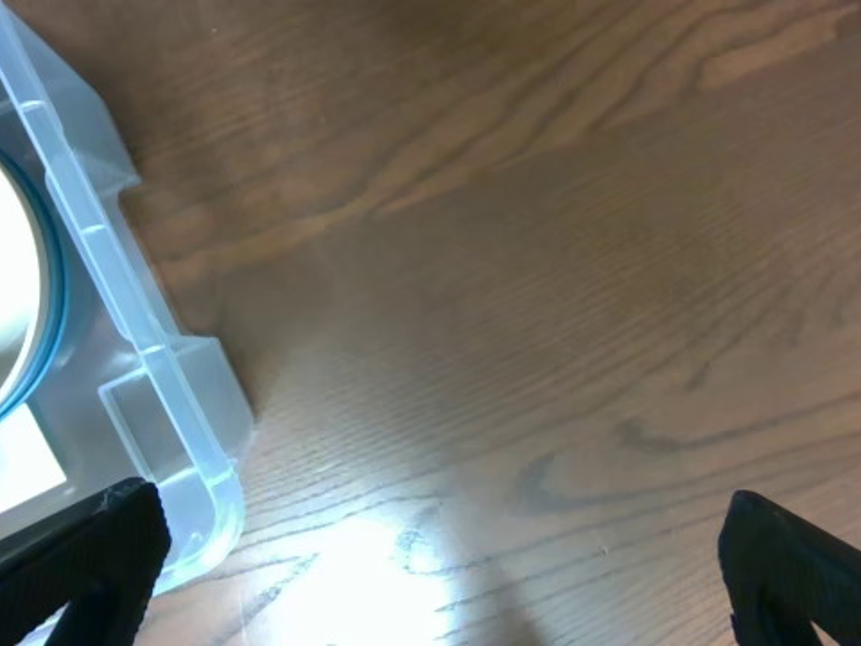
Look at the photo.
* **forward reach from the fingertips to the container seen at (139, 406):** 219 millimeters.
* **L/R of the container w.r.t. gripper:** Left.
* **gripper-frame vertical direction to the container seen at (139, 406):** Down.
